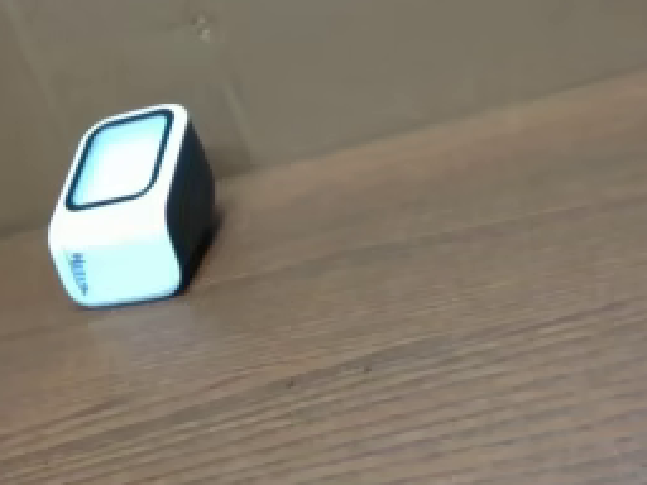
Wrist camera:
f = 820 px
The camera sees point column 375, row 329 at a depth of 43 cm.
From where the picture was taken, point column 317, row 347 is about 44 cm away.
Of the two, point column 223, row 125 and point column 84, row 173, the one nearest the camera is point column 84, row 173.
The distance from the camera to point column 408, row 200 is 54 cm.
